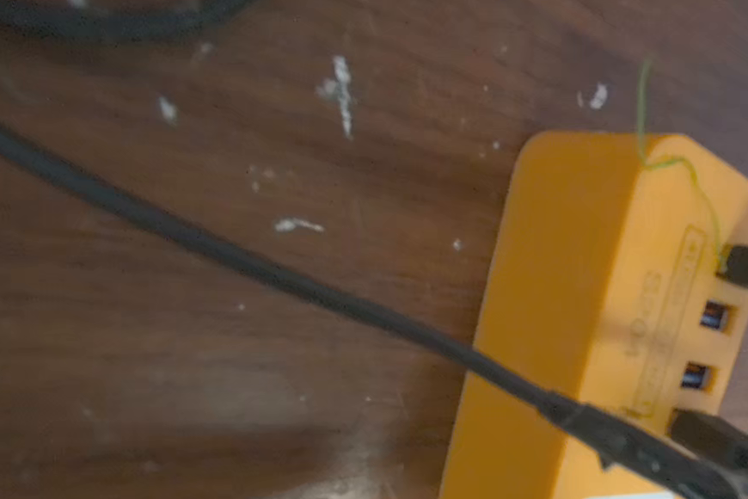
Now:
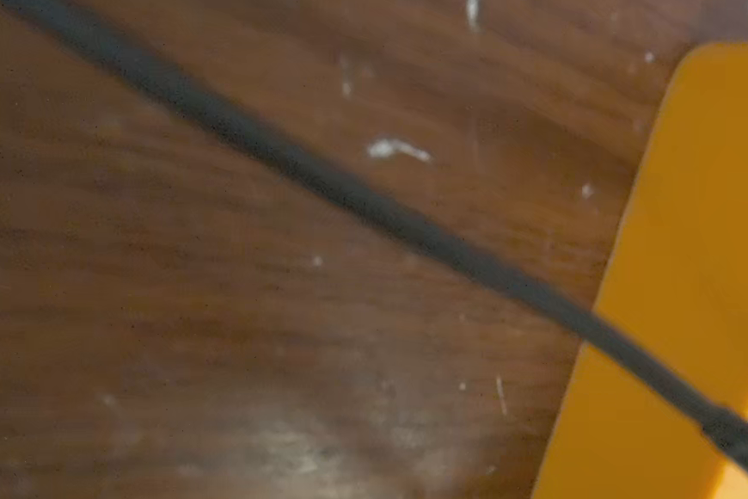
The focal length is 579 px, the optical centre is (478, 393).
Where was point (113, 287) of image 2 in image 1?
[90, 332]
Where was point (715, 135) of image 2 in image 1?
[544, 200]
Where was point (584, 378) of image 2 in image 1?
[469, 391]
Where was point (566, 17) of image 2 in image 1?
[422, 123]
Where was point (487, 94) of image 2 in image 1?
[365, 181]
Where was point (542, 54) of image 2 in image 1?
[406, 150]
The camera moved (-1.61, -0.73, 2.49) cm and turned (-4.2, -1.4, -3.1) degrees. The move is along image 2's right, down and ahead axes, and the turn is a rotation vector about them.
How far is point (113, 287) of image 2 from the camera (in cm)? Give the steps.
Same point in image 1: (90, 332)
Lens distortion: small
With the camera's turn undone = (90, 332) rotated by (4.2, 1.4, 3.1) degrees = (111, 269)
Disparity in y = 269 - 287 = -18 px
Pixels from centre = 269 - 393 = -124 px
Depth = (focal length · move down - pixels from centre · move ahead) / disparity = (579 · (-0.73) - (-124) · 2.49) / (-18) = (-422.67 - (-308.76)) / (-18) = -113.91 / (-18) = 6.3 cm
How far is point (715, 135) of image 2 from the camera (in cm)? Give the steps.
Same point in image 1: (544, 200)
Lens distortion: small, but non-square pixels can throw off triangulation
Depth ≈ 8.1 cm
